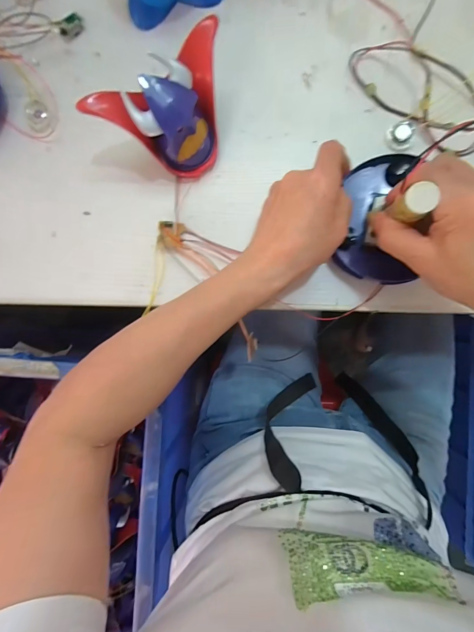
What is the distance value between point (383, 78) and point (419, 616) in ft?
1.38

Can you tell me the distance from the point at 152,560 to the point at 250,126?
0.46 metres

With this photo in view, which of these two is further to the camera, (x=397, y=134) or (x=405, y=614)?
(x=397, y=134)

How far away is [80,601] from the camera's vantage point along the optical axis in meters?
0.17

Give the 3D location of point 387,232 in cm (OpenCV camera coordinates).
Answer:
(11.4, -6.3, 24.6)

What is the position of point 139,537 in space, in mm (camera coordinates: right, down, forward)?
(-101, 229, 337)

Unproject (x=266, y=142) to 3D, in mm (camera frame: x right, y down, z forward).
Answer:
(29, -171, 321)

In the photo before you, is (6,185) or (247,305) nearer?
(247,305)

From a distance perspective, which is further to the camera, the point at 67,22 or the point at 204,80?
the point at 67,22

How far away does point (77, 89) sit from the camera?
32.7cm

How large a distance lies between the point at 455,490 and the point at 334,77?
0.80 metres

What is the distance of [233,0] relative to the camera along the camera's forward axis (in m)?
0.32

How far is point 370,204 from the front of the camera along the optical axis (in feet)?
0.96

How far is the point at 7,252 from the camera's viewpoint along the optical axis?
1.116 feet

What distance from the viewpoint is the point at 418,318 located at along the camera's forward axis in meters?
0.52

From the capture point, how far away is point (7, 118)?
32.9 centimetres

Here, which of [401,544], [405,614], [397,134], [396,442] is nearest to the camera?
[405,614]

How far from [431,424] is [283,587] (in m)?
0.37

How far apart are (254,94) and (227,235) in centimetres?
13.7

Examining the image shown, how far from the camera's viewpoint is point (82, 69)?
328mm

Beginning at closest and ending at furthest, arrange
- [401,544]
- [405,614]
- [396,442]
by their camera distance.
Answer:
1. [405,614]
2. [401,544]
3. [396,442]

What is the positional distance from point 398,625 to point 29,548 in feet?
0.72

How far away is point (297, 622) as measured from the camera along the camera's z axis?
0.598 ft
